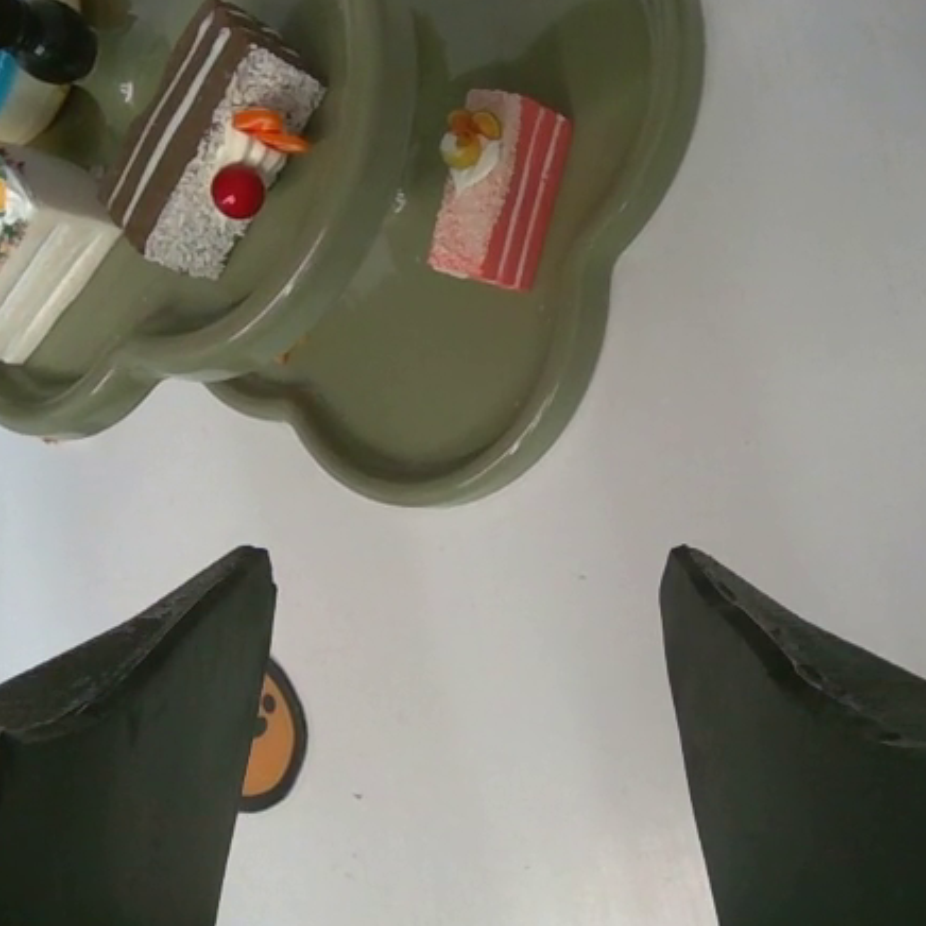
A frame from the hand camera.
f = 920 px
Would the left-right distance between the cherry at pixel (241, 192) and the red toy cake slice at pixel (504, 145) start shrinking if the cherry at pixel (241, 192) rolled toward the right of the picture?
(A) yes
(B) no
(A) yes
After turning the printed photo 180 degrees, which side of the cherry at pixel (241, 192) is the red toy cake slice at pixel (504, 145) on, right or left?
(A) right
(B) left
(B) left
